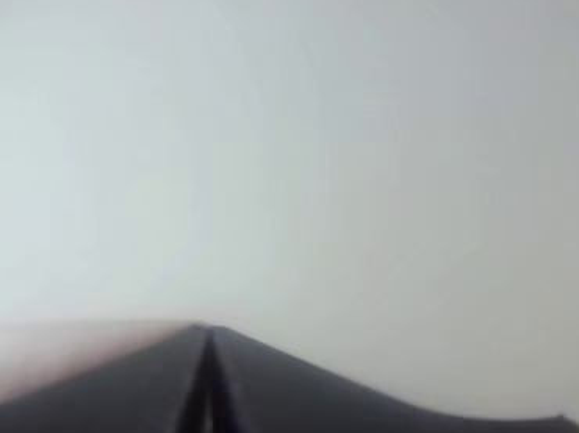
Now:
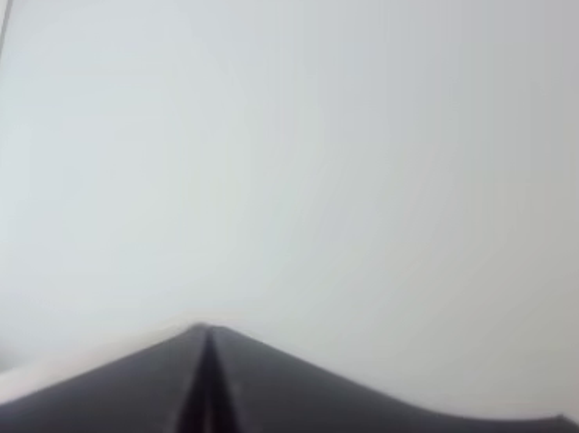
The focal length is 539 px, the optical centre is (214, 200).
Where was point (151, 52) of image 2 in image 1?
[48, 136]
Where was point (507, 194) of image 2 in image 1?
[373, 356]
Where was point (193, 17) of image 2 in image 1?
[96, 112]
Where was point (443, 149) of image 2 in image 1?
[316, 301]
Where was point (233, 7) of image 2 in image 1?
[138, 111]
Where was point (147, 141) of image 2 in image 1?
[28, 227]
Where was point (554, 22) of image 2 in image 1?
[456, 193]
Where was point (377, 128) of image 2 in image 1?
[254, 268]
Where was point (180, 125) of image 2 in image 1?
[62, 220]
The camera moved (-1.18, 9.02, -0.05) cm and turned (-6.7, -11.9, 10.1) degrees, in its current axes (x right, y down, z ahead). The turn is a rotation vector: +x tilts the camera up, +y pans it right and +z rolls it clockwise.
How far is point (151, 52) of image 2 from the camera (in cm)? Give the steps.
Same point in image 1: (48, 136)
Lens distortion: too large to triangulate
Depth by eye ~ 102.7 cm
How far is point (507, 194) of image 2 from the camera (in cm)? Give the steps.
Same point in image 1: (373, 356)
Lens distortion: too large to triangulate
Depth by eye ~ 65.6 cm
